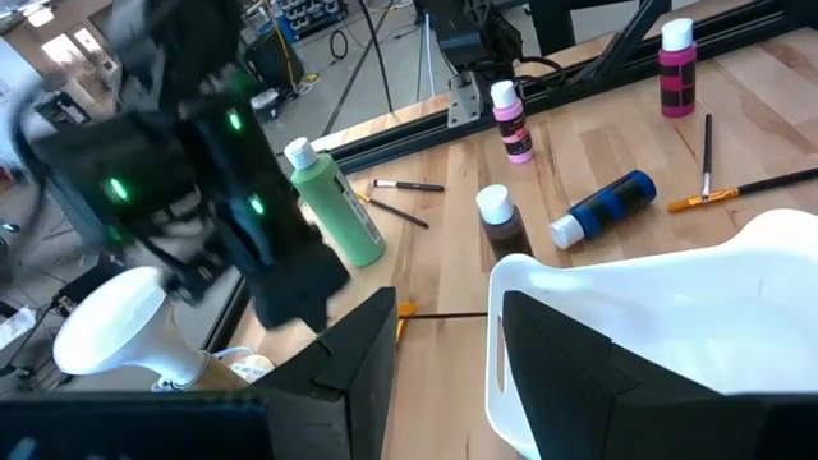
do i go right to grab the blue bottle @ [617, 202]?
yes

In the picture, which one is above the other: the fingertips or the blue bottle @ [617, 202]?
the blue bottle @ [617, 202]

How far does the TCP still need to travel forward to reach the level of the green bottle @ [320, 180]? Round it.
32 centimetres

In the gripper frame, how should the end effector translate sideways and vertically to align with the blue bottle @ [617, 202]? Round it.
right 17 centimetres, then down 5 centimetres

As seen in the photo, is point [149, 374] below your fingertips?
yes

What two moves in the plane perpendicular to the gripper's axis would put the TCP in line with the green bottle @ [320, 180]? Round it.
left 11 centimetres, then down 4 centimetres

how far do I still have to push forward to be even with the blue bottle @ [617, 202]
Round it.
26 centimetres

